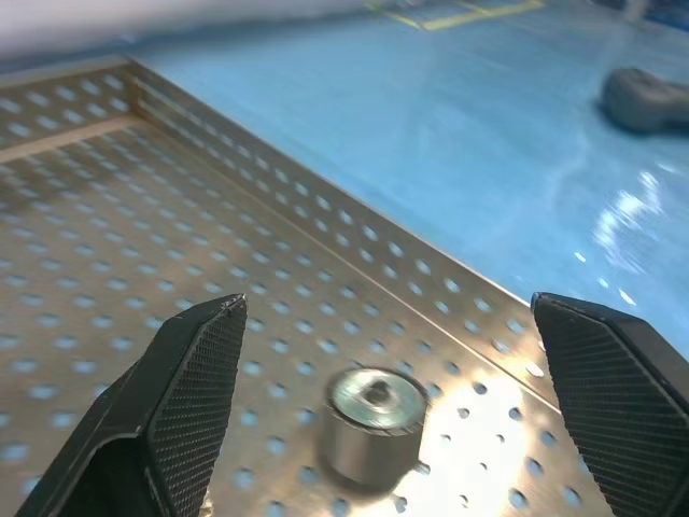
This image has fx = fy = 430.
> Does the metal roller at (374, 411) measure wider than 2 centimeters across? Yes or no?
Yes
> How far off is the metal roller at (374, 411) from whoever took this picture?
About 17 centimeters
